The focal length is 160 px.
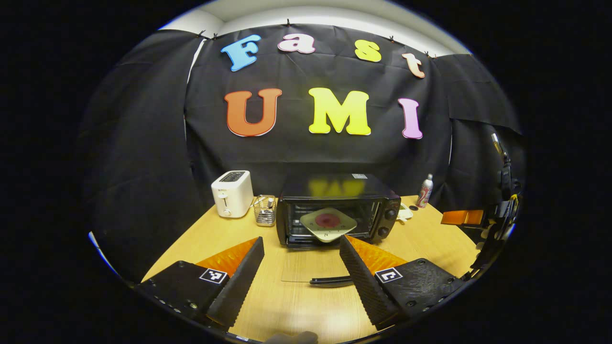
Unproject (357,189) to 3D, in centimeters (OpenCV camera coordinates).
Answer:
(14.3, 4.5, 39.3)

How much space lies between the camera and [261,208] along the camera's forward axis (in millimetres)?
549

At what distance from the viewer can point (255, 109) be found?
0.694 m

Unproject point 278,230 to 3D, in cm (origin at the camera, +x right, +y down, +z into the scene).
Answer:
(-6.9, 16.7, 37.8)

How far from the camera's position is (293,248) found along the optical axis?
0.399 m

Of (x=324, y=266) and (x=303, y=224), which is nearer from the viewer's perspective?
(x=324, y=266)

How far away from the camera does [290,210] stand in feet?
1.292

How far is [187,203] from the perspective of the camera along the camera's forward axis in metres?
0.664

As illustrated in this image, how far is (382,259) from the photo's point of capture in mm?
89

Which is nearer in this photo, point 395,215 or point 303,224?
point 395,215

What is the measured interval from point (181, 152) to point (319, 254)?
2.714 feet

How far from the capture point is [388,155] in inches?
29.38

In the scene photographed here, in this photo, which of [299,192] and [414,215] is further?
[414,215]

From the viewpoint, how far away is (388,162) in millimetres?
755

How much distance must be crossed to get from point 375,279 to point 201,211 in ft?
3.272

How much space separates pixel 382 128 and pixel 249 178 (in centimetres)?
74.2

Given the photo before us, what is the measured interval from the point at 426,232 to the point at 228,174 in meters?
0.849

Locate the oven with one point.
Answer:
(337, 210)
